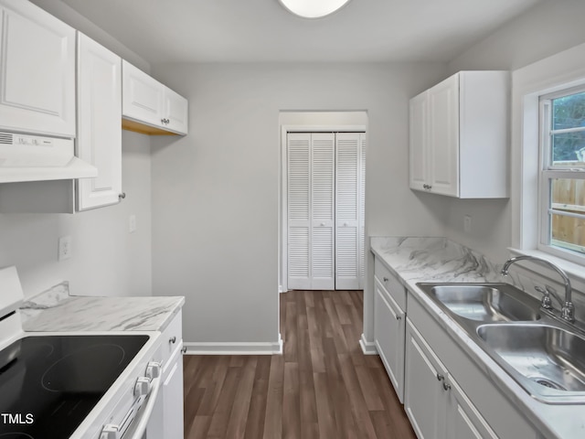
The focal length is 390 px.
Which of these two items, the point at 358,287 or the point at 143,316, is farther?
the point at 358,287

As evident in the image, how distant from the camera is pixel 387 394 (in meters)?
2.69

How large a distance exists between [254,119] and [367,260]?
152 centimetres

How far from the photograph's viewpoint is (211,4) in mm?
2098

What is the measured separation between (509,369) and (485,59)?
211cm

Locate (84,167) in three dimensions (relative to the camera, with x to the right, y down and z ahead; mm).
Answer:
(-783, -194, 1465)

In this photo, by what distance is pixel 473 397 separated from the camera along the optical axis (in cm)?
144

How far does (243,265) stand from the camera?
131 inches

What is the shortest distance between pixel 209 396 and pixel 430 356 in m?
1.58

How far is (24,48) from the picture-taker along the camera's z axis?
1297 mm

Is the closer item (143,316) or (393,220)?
(143,316)

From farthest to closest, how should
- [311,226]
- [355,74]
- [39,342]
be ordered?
1. [311,226]
2. [355,74]
3. [39,342]

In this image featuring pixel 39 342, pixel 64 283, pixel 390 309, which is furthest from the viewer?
pixel 390 309

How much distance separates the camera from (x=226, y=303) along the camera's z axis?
335 cm

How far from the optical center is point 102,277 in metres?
2.48

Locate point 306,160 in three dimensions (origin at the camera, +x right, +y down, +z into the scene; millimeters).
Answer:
(180, -751, 4953)

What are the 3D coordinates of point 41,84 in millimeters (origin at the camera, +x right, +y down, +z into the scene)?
(-887, -477, 1375)

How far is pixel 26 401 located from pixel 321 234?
13.4 feet

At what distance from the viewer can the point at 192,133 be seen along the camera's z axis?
3236mm

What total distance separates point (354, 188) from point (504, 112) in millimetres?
2708

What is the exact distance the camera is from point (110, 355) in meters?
1.42

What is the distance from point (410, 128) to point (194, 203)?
1.90 meters

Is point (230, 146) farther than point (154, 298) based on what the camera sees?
Yes
